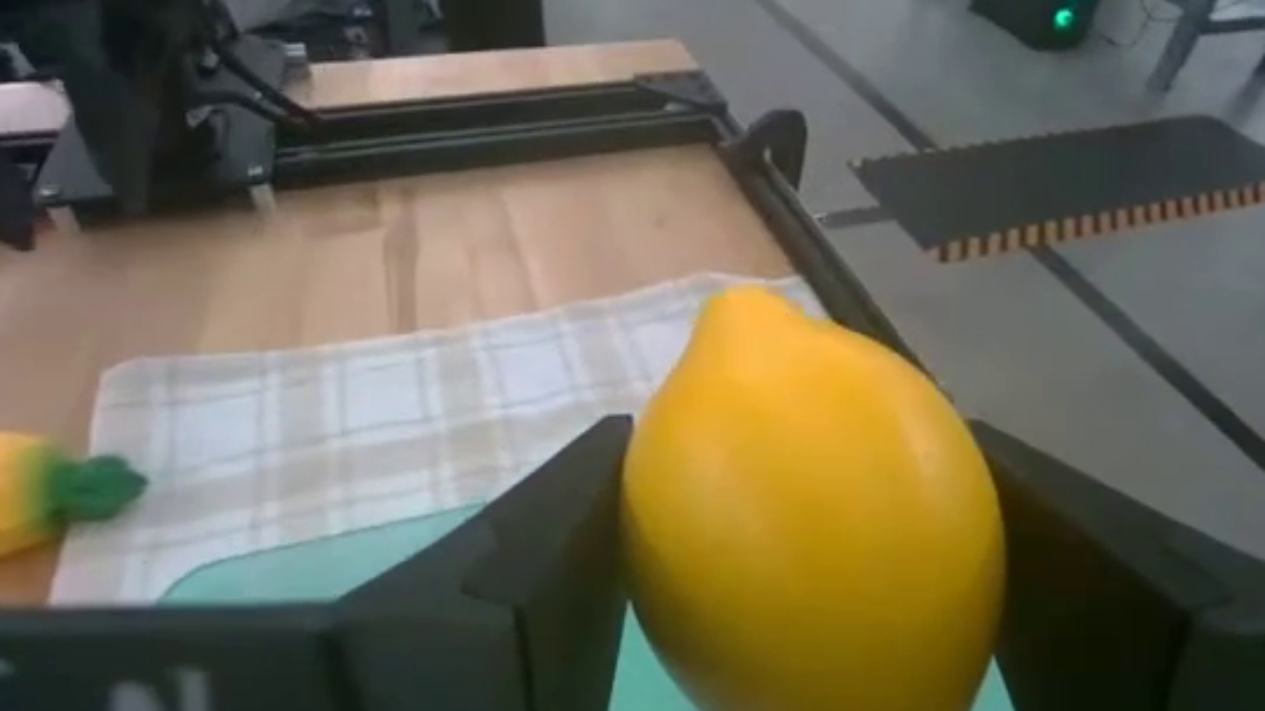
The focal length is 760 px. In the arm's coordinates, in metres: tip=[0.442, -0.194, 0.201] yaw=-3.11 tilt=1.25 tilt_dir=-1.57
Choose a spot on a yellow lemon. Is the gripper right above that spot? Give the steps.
Yellow lemon: at (817, 536)
Spot straight below the gripper: (780, 465)
Offset right in the picture: about -0.002 m
Offset up in the picture: about -0.028 m
Picture right, in the arm's axes = (cos(yaw), sin(yaw)) = (cos(-3.11), sin(-3.11)) = (-1.000, -0.032)
Picture up, in the arm's axes = (-sin(yaw), cos(yaw)) = (0.032, -1.000)
Move = offset right * picture right + offset up * picture up = -0.002 * (-1.000, -0.032) + (-0.028) * (0.032, -1.000) = (0.001, 0.028) m
New position = tip + move = (0.442, -0.194) + (0.001, 0.028) = (0.443, -0.166) m
Distance to move = sqrt(0.001^2 + 0.028^2) = 0.028 m
Lined up (within 0.02 m)? 0.028 >= 0.02, so no
